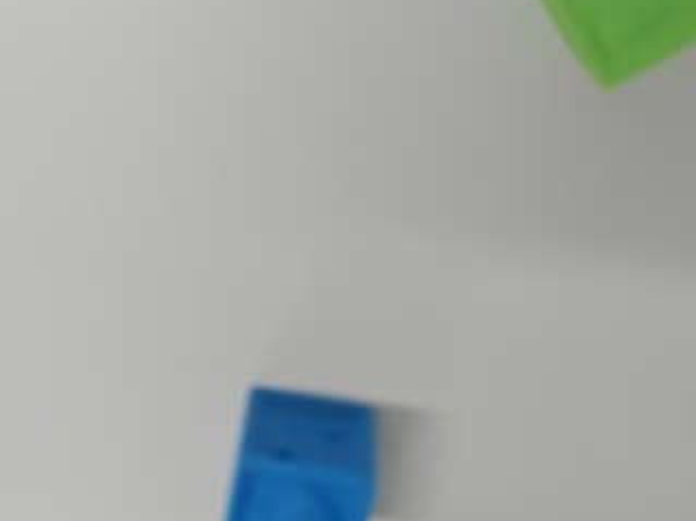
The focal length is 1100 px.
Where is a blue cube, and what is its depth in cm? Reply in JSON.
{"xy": [306, 465], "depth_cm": 42.4}
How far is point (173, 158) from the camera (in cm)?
43.8
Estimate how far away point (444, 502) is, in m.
0.480
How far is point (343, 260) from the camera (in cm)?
44.9
